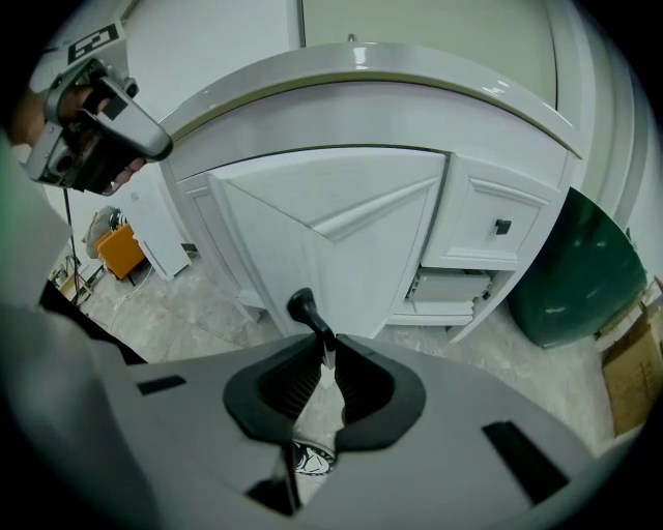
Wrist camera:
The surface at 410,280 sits 14.2 inches from the camera.
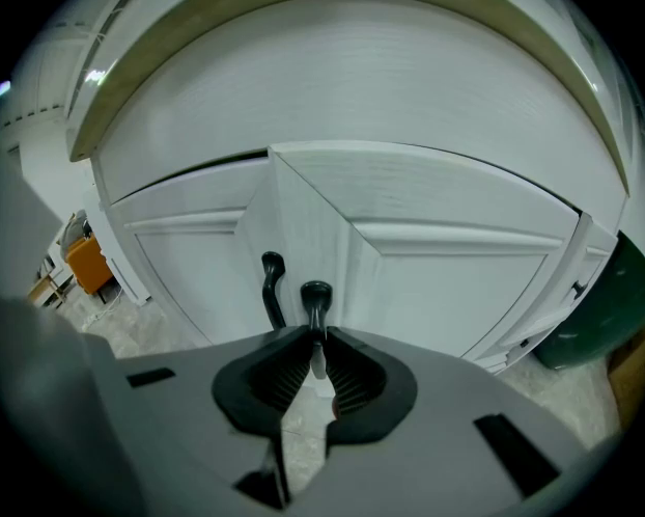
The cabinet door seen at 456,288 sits 4.5 inches from the camera.
